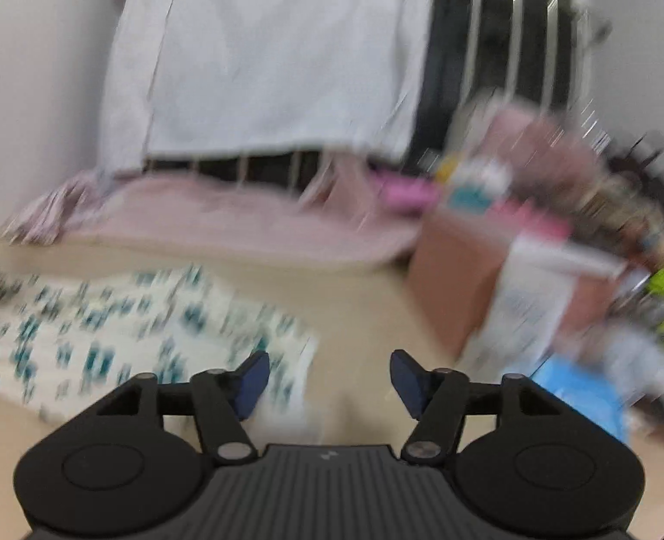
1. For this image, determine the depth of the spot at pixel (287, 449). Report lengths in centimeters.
5.5 centimeters
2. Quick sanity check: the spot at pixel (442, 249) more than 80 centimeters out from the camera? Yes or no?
no
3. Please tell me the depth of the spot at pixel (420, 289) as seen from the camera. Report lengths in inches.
16.9 inches
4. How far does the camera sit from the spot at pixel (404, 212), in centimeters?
60.7 centimeters
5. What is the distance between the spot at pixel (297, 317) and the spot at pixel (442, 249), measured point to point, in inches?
7.6 inches
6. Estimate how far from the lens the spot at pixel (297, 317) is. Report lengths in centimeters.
37.8 centimeters
